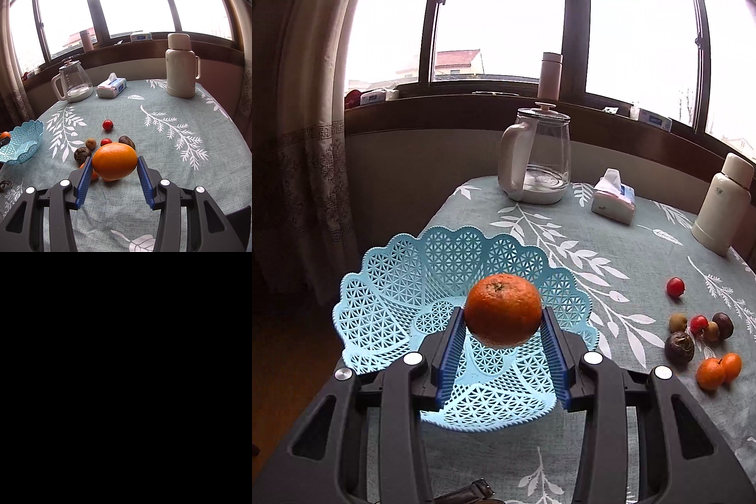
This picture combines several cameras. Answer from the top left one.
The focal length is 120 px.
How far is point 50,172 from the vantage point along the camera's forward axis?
0.778 ft

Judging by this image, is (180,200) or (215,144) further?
(215,144)

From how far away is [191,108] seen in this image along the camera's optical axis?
1.157ft

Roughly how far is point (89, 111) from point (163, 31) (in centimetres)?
73.6

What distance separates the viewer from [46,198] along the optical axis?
0.182 feet

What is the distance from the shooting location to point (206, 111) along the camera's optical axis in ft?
1.069

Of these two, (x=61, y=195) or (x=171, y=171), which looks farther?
(x=171, y=171)

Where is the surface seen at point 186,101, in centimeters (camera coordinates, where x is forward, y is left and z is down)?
(39.0, -21.5, -8.5)

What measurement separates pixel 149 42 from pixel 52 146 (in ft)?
2.301

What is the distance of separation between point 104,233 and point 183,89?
47.7 centimetres

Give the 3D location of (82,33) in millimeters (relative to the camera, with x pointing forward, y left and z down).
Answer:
(579, 259, -591)

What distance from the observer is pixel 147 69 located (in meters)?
0.676

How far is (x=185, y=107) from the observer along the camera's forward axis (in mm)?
366

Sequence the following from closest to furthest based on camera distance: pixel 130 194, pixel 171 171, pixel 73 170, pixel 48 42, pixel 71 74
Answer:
pixel 130 194 → pixel 171 171 → pixel 73 170 → pixel 71 74 → pixel 48 42

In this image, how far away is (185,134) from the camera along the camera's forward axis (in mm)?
278

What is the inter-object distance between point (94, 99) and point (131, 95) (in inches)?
6.39

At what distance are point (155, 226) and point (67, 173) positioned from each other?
20.7 cm

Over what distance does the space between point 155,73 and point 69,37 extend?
2.380ft

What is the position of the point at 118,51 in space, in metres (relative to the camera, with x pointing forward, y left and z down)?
(0.633, 0.034, -0.444)

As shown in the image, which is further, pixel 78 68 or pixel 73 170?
pixel 78 68

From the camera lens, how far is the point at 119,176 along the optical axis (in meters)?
0.105

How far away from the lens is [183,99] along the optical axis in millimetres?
404

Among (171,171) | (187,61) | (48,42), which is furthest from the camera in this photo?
(48,42)
